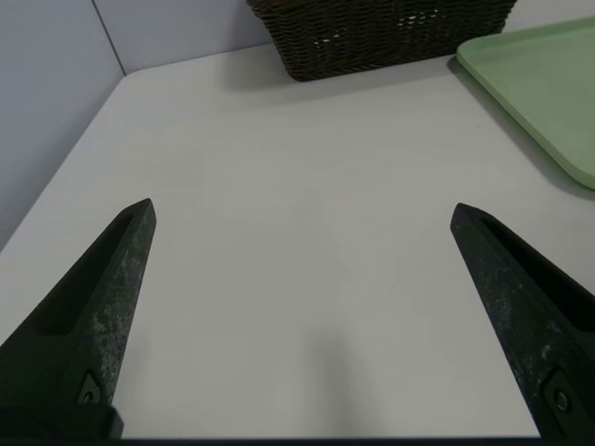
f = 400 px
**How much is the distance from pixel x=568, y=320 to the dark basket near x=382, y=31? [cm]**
39.6 cm

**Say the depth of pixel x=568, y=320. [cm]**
8.0 cm

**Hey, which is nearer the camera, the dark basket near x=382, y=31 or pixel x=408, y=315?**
pixel x=408, y=315

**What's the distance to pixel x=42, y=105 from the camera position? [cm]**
42.1 cm

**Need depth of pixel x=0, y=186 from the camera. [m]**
0.355 m

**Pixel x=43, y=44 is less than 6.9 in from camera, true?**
no

